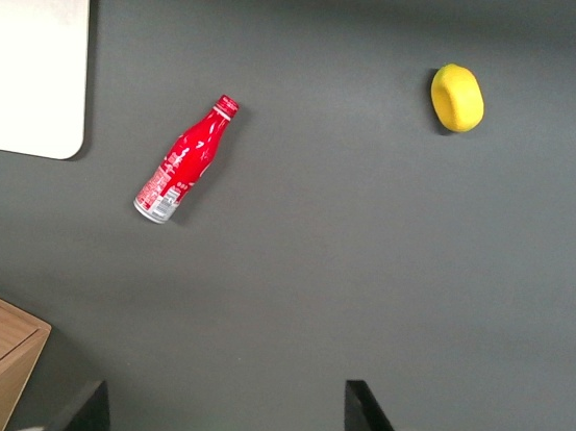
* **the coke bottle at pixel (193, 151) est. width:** 4.9cm
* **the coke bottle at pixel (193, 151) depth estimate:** 50.3cm
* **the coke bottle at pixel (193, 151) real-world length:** 18.7cm
